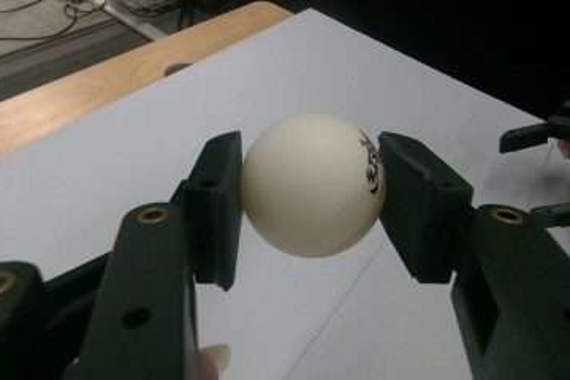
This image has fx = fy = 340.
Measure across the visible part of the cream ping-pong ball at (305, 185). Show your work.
Actual size ≈ 4.2 cm
Edge pixels: (241, 185), (383, 185)
Apparent size = 383 - 241 = 142 px
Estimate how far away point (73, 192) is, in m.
0.284
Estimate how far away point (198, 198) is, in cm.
8.0
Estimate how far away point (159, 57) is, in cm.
45.7
